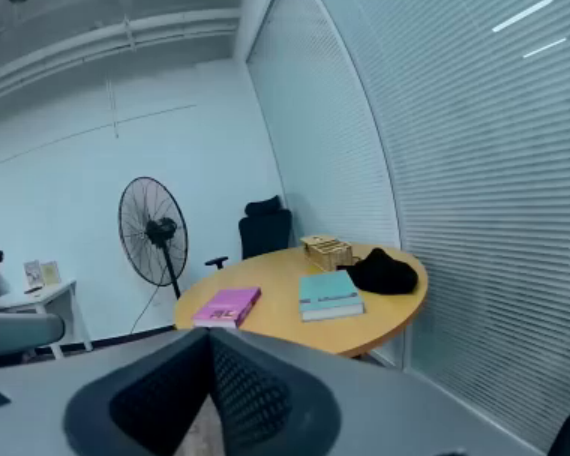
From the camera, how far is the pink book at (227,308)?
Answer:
Approximately 0.70m.
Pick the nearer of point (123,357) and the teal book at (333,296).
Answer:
Closer: point (123,357)
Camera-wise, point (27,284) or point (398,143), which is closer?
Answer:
Pretty sure it's point (398,143).
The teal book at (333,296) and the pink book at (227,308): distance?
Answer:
The distance is about 0.33m.
